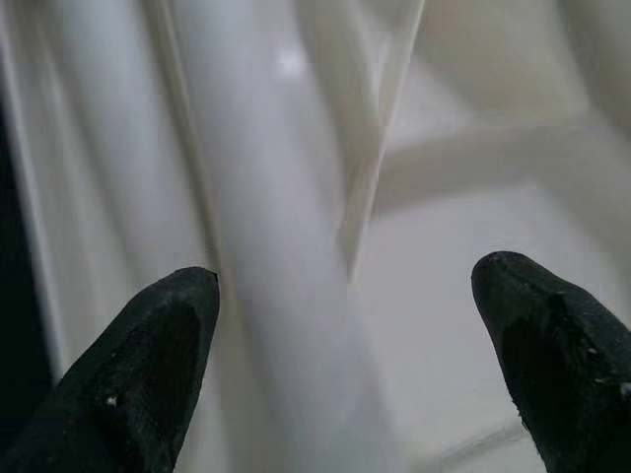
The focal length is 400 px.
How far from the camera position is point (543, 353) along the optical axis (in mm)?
71

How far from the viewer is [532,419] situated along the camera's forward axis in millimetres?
73

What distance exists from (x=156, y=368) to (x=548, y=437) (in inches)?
2.72

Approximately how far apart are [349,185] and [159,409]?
0.370ft

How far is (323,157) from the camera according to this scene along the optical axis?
0.518ft

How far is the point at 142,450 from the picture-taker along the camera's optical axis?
63 mm

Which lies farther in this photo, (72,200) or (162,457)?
(72,200)

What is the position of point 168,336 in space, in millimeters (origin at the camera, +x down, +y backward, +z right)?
(19, -73, -27)

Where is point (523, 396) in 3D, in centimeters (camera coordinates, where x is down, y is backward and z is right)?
(3.1, -7.6, 4.0)

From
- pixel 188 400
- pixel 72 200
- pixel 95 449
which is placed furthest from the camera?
pixel 72 200

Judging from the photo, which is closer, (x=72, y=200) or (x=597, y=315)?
(x=597, y=315)

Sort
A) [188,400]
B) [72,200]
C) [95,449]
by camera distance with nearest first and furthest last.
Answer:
[95,449], [188,400], [72,200]

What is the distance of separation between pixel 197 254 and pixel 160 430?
68mm

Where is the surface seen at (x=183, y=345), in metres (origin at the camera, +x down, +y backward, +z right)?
(0.022, -0.078, -0.026)

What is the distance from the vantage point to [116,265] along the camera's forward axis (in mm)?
135

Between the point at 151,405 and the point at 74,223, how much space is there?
0.09m

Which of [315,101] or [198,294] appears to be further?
[315,101]

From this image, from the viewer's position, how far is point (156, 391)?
68 millimetres

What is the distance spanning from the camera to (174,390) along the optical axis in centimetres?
7.4

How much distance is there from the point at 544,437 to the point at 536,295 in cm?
2.5

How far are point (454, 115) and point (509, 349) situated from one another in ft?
0.44

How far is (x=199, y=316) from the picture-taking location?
0.280ft

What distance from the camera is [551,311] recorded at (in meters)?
0.07
